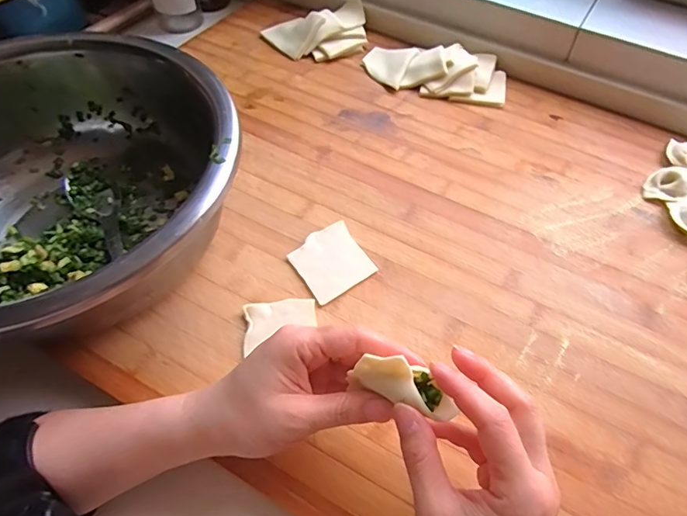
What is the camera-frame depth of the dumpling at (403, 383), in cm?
23.0
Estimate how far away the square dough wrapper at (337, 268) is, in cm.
35.7
